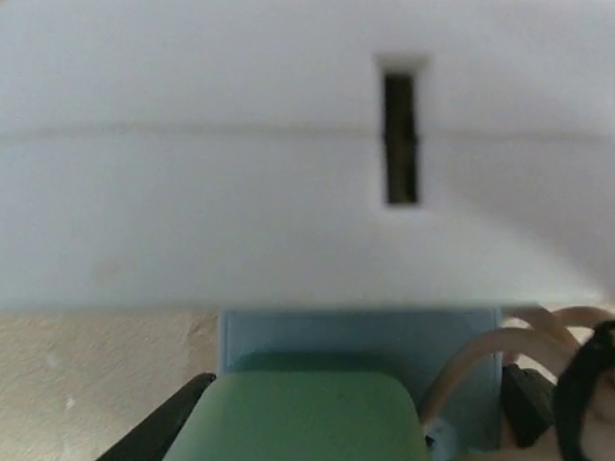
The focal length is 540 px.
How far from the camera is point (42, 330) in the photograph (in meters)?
0.12

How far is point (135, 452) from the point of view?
0.242 feet

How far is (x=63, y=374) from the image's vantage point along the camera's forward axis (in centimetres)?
11.5

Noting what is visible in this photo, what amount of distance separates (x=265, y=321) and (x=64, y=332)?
0.05 m

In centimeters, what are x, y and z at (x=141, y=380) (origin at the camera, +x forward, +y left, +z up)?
(11.5, 3.3, -3.0)

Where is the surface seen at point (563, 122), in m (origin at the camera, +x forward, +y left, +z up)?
(0.049, -0.024, 0.010)

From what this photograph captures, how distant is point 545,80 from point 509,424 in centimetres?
6.0

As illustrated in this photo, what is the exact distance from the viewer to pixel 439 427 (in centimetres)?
8.9

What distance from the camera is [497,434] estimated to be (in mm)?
88

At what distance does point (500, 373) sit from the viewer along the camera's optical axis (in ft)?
0.29

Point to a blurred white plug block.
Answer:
(330, 141)

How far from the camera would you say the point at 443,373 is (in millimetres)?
86

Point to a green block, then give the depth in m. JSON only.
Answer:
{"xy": [288, 458], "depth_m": 0.063}

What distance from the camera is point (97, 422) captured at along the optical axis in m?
0.12
